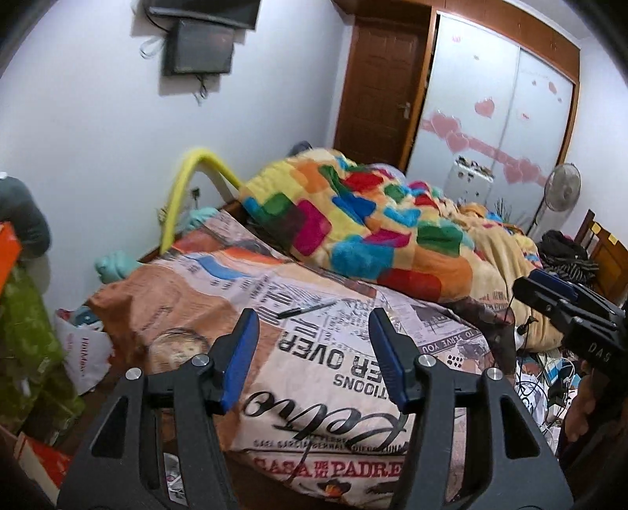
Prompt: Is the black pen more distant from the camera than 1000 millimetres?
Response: No.

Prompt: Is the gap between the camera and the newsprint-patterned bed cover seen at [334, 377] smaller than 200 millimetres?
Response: No.

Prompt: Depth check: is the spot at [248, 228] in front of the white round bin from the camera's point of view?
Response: No white round bin visible.

